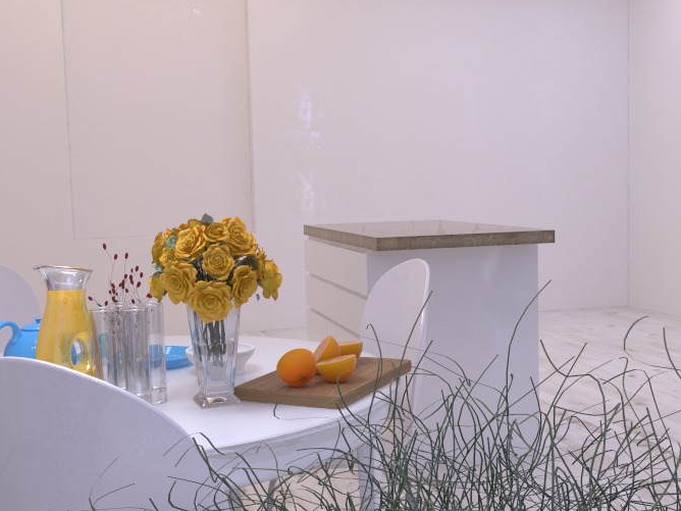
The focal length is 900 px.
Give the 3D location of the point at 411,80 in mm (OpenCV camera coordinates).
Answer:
(515, -1273, 6573)

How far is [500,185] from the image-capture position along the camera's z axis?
6804mm

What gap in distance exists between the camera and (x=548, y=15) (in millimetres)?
6808

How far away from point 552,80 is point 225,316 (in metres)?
5.75

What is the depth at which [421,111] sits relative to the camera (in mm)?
6610

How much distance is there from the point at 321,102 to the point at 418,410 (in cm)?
361

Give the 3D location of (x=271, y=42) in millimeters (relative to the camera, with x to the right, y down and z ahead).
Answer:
(-478, -1480, 6303)

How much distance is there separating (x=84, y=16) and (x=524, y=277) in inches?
160

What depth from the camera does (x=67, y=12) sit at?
20.0 ft

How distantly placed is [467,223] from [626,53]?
3.89 metres

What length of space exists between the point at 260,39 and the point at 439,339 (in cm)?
365

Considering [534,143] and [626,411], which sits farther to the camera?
[534,143]

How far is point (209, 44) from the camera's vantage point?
6.33m

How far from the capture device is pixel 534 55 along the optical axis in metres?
6.80

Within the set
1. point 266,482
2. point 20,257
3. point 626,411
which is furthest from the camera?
point 20,257

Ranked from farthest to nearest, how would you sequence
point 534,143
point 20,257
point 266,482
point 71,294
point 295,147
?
point 534,143
point 295,147
point 20,257
point 266,482
point 71,294

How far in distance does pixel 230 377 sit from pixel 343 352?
274 mm

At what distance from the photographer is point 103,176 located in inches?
245

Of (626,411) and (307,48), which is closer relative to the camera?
(626,411)

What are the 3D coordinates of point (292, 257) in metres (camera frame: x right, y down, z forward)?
(-0.34, 0.01, 6.44)

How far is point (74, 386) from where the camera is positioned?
3.17 feet

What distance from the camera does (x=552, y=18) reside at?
6.82 metres

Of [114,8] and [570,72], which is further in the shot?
[570,72]
